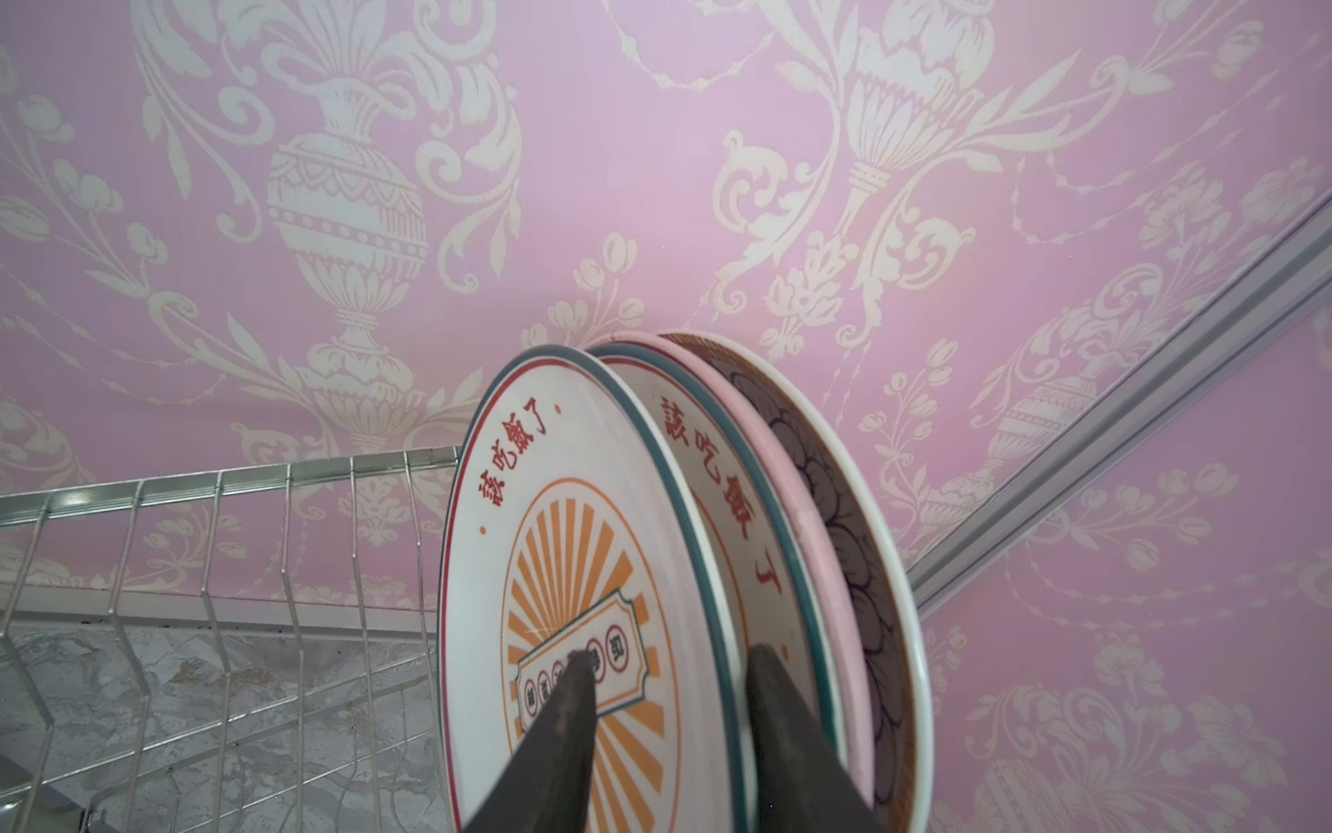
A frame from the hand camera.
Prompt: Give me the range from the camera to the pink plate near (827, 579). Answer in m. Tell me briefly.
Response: Looks like 0.104 metres.

